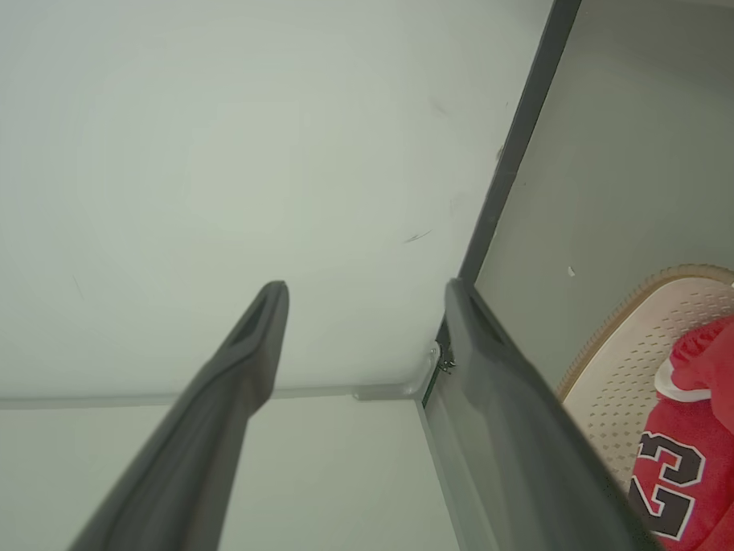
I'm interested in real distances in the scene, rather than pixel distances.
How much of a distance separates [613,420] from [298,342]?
64.6 cm

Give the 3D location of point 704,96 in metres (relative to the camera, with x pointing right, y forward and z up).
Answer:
(0.361, 0.436, 0.191)

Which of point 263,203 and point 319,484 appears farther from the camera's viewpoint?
point 319,484

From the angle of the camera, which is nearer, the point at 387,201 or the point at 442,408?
the point at 387,201

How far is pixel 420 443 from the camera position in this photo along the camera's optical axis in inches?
38.06

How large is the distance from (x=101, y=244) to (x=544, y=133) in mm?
795

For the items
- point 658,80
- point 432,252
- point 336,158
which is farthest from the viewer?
point 432,252

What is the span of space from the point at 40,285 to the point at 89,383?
300mm

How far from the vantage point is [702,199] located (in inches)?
17.41

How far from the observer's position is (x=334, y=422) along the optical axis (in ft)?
3.205

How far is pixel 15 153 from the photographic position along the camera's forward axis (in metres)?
0.567

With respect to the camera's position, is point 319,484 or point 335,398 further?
point 335,398

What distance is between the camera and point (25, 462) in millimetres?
798

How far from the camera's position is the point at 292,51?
0.565m

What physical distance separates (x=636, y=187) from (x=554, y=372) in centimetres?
31.1

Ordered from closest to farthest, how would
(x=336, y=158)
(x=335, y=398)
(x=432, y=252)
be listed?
(x=336, y=158) < (x=432, y=252) < (x=335, y=398)

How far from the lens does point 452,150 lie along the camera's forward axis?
71.0 centimetres

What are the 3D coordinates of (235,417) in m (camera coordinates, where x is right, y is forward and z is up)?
(-0.026, 0.077, -0.027)

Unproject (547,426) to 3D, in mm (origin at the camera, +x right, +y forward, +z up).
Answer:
(31, 70, -26)

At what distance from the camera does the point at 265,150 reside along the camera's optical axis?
0.647 metres

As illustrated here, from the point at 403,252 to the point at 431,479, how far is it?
51.7 centimetres

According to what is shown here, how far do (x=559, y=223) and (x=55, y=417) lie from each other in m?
1.137

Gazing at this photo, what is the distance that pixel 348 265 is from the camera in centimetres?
82.5
